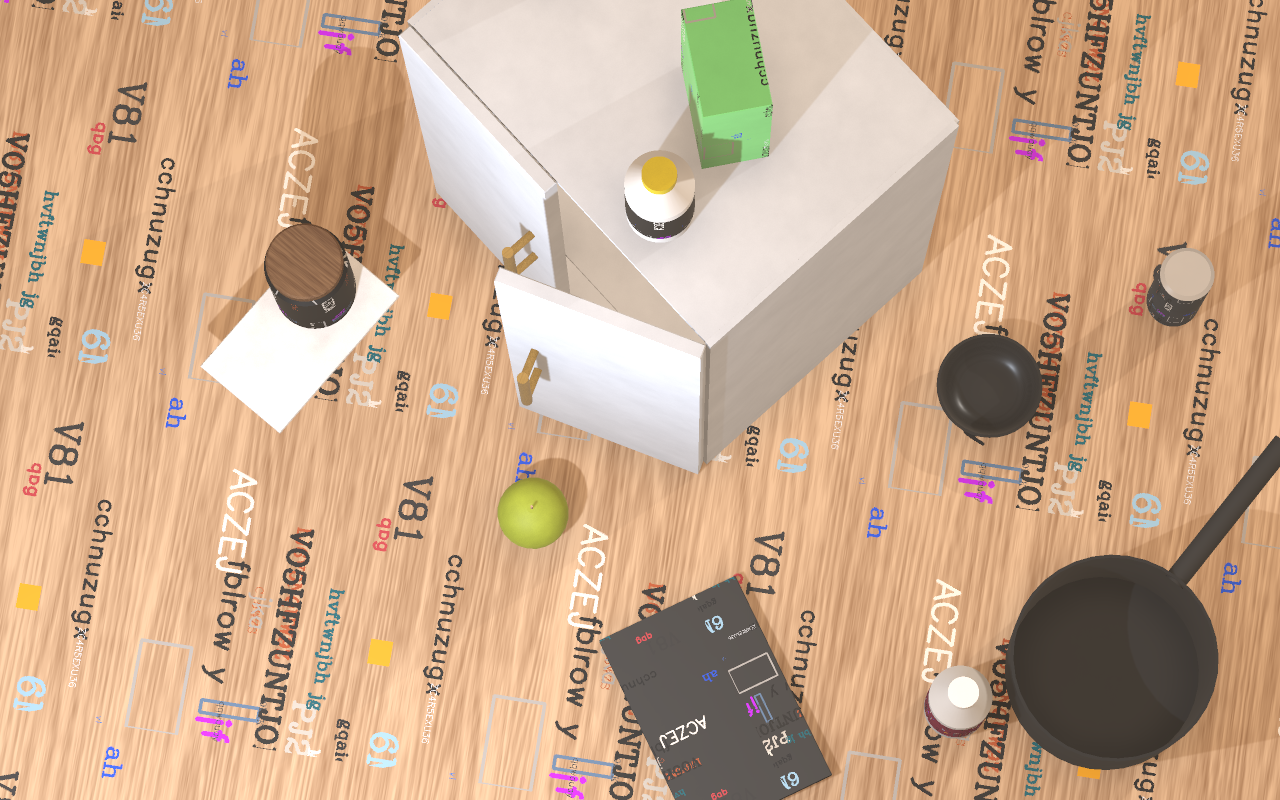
1. Tell me if the box located at [726, 82] is farther away than the jar located at [310, 276]. Return a boolean.
false
2. What's the camera's distance to the book located at [715, 701]? Give it in m. Digits only.
4.26
3. What depth would a depth sensor at the camera report for the bottle located at [659, 196]? Give it in m. Digits only.
3.64
4. the spot at [752, 221] further than 3 m from cam
Return a boolean.
true
5. If I drew a straight line from the book located at [715, 701] to the spot at [232, 598], how long would it be? Give it in m. Digits only.
0.49
6. how far away is the spot at [1143, 709] from the camera in this shot
Give it in m. Digits only.
4.27
7. What's the as-the-crow-flies distance from the box located at [726, 82] to the bottle located at [659, 196]? Give it in m. Digits only.
0.12
8. What's the 3D distance the jar located at [310, 276] to the spot at [752, 221]? Give it in m. Digits only.
0.57
